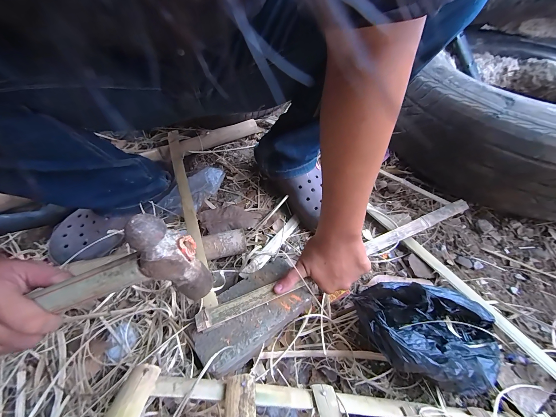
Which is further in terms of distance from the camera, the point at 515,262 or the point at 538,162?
the point at 515,262

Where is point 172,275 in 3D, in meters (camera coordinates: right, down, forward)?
(-0.085, 0.054, 0.195)

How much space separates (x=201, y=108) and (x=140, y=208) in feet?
0.710

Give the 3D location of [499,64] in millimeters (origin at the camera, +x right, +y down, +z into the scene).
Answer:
(600, -391, 660)

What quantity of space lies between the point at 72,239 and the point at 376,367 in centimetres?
53.5

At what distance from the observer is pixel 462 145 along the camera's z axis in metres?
0.463

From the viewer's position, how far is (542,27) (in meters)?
0.656

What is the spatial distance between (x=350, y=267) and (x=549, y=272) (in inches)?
16.36

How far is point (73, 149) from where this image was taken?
0.333m

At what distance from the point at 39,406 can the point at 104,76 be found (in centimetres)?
40.9

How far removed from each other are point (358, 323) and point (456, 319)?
0.151 meters

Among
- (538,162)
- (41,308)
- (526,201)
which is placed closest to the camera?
(41,308)

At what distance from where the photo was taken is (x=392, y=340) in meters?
0.278

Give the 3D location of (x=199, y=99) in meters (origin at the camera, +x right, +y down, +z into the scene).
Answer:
(-0.125, -0.175, 0.390)

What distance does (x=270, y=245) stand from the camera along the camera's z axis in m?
0.458

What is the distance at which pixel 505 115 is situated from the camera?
401 millimetres

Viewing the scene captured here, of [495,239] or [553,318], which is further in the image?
[495,239]

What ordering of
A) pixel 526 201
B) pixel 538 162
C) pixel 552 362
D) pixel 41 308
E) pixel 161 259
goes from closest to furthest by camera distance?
pixel 161 259 < pixel 41 308 < pixel 552 362 < pixel 538 162 < pixel 526 201

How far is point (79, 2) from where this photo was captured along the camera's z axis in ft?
0.913

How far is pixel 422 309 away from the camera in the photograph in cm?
32.8

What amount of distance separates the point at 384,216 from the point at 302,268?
0.248 meters

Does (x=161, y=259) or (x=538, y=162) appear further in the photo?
(x=538, y=162)

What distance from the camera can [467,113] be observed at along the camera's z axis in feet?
1.392
